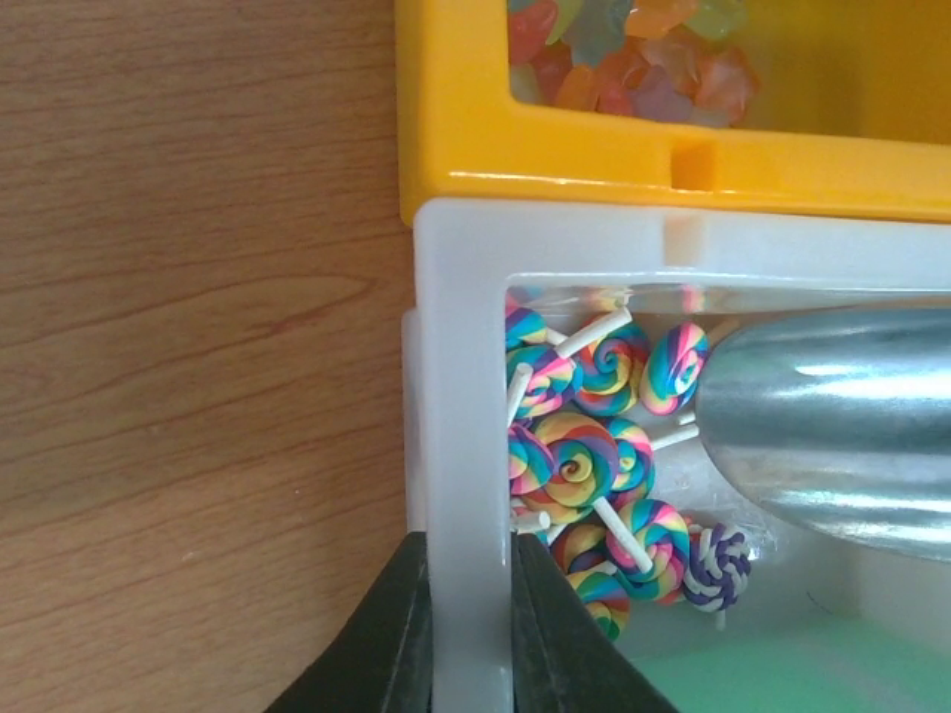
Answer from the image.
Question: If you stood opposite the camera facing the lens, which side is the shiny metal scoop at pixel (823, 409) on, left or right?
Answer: left

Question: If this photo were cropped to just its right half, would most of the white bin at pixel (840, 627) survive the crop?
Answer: yes

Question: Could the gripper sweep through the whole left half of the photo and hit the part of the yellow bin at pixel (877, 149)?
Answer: no

